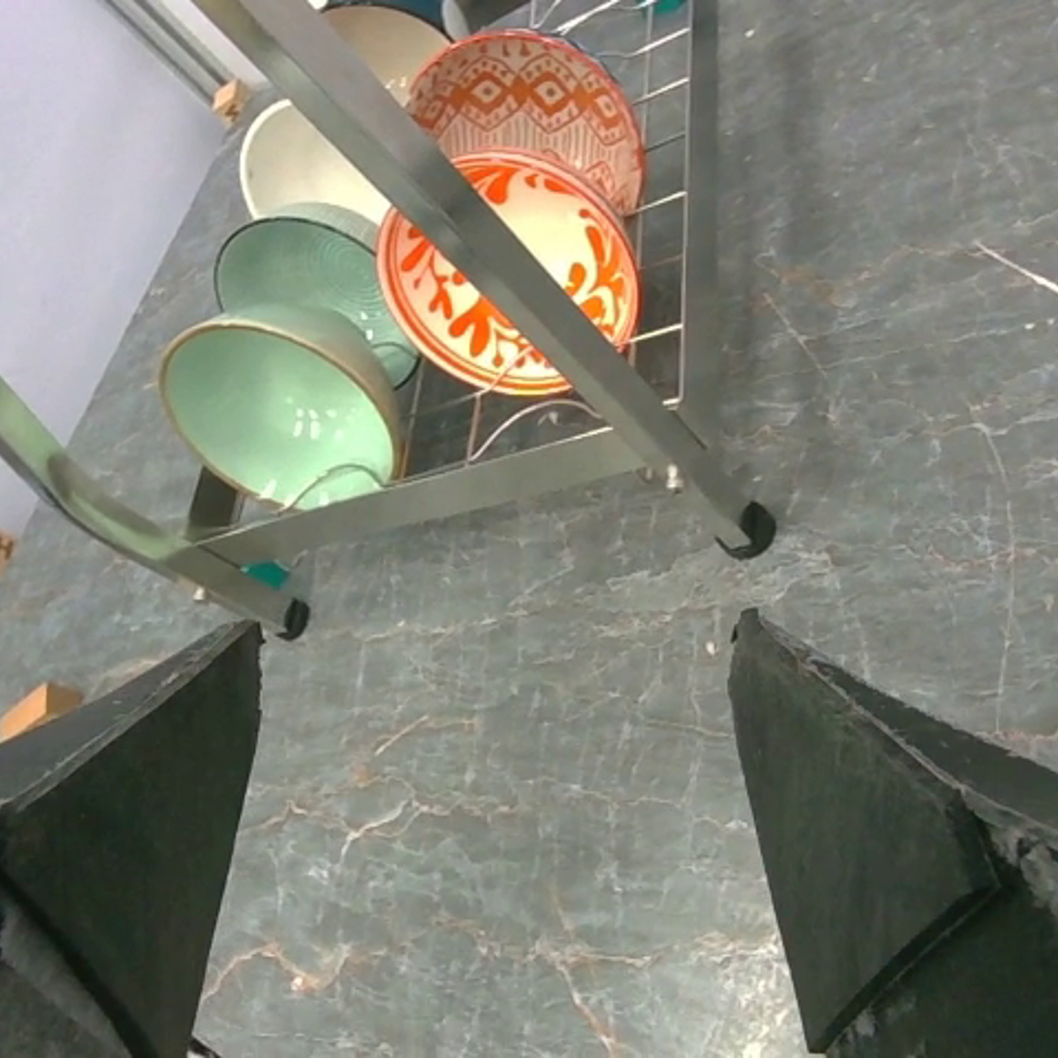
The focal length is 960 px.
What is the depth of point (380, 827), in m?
0.430
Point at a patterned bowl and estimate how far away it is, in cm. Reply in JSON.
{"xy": [512, 93], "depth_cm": 45.2}
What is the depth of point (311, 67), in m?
0.211
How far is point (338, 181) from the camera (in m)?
0.520
